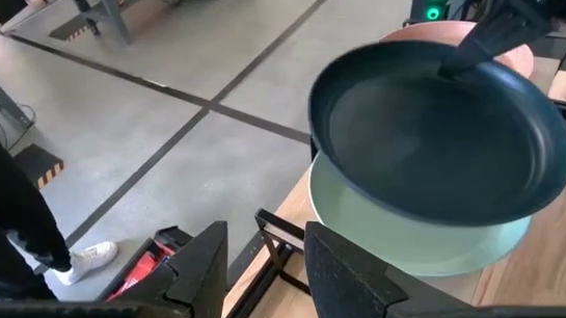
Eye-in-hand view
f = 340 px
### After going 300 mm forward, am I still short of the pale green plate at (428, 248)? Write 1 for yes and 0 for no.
0

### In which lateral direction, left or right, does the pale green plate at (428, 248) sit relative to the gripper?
right

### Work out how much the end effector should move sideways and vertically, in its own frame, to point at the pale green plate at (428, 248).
169 mm right / 117 mm down

